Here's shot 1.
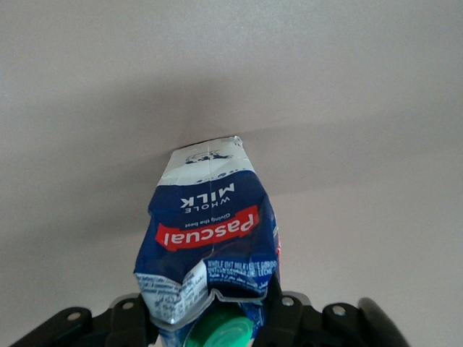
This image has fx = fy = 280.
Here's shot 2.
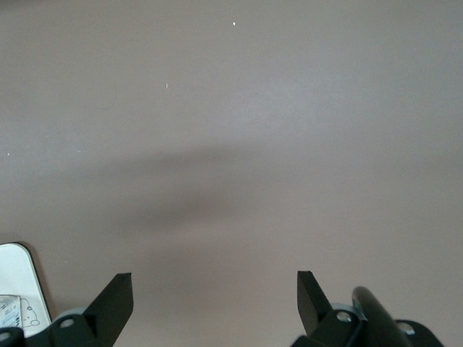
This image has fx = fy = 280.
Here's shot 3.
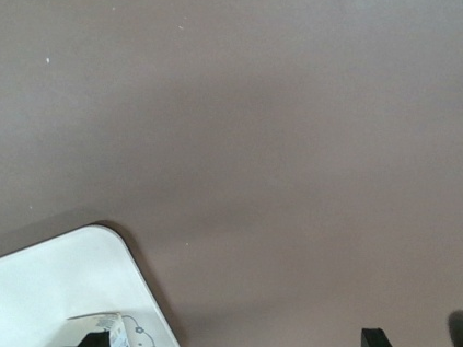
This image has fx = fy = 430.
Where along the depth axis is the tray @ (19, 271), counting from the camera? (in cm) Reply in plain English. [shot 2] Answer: Around 55.3 centimeters.
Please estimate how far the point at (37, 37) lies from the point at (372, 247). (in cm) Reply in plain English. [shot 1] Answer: Straight line: 43.5 centimeters.
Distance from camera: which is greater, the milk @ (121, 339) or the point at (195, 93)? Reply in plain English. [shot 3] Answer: That's the milk @ (121, 339).
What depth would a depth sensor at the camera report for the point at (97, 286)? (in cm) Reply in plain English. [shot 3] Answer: It's about 49.4 centimeters away.
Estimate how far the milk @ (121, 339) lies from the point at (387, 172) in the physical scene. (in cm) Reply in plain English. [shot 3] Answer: That's roughly 35.2 centimeters.
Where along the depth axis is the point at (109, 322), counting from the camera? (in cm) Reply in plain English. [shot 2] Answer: Estimated at 12.0 centimeters.
